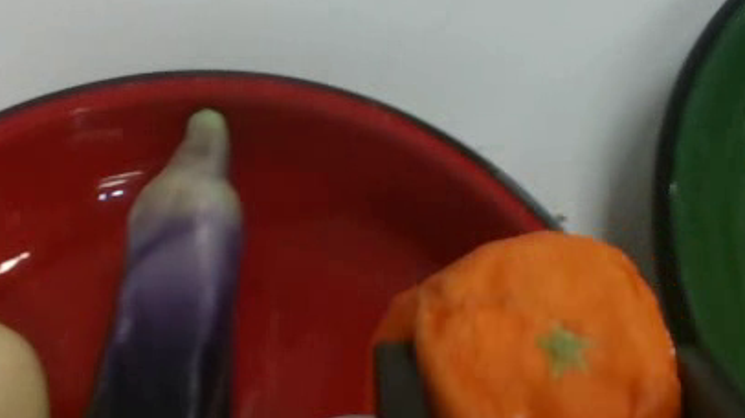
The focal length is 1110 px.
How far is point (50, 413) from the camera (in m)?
0.278
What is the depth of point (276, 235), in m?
0.306
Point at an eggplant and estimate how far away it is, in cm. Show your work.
Position in the image: (160, 411)
Edges: (103, 360), (231, 387)
Span in the image = √((231 - 103)² + (387 - 360)²) = 131 px
Physical span ≈ 3.2 cm
Distance from the camera = focal length · physical span / span in the image = 1110 · 3.2 / 131 = 27.1 cm
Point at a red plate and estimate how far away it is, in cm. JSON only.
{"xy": [4, 219], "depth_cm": 30.9}
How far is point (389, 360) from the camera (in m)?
0.172
